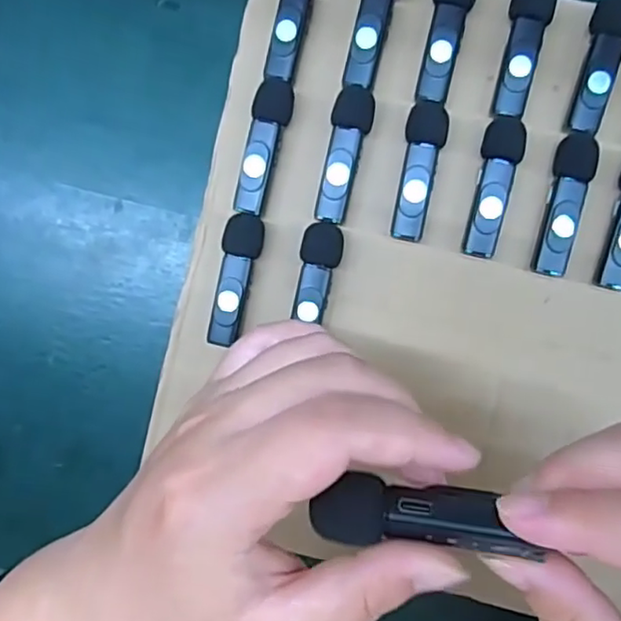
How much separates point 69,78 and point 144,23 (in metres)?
0.048

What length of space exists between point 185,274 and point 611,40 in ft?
0.764

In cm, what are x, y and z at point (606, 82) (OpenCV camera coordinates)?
(13.5, -10.3, 28.6)

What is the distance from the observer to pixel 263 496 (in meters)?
0.156

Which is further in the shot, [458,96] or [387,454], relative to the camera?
[458,96]

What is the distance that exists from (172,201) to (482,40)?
172 millimetres

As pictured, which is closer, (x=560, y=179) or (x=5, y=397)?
(x=560, y=179)

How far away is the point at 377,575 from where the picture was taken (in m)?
0.166

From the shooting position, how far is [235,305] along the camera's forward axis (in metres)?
0.306

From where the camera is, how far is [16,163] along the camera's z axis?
33.4 cm

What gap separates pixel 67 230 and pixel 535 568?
0.275m

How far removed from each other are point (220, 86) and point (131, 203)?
0.075 meters

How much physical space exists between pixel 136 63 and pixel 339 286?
15.8 cm

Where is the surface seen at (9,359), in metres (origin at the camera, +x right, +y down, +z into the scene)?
(-0.159, 0.026, 0.334)

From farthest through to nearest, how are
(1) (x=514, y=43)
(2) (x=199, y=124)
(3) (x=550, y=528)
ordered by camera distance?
(2) (x=199, y=124), (1) (x=514, y=43), (3) (x=550, y=528)

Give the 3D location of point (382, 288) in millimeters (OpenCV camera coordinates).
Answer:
(36, -10, 315)

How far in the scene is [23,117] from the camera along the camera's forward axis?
13.19 inches

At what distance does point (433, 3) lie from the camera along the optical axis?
30.0 cm

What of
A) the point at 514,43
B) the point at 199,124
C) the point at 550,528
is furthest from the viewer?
the point at 199,124

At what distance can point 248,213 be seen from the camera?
0.310m

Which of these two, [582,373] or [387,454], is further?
[582,373]

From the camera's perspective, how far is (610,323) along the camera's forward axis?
0.301m

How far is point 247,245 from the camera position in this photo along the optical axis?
0.310 m
